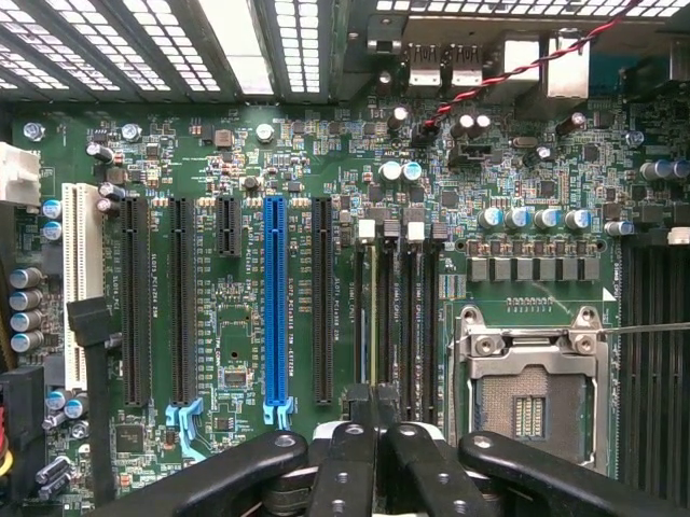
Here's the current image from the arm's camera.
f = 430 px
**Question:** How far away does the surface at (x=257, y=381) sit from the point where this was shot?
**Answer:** Its depth is about 19.4 cm.

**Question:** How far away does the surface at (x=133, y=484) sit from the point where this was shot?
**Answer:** Its depth is about 19.2 cm.

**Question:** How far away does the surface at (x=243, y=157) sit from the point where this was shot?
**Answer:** Its depth is about 19.2 cm.

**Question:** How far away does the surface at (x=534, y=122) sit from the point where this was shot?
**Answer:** Its depth is about 19.7 cm.

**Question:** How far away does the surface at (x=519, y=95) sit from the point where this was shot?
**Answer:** Its depth is about 18.5 cm.

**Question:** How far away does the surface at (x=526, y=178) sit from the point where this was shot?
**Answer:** Its depth is about 19.8 cm.

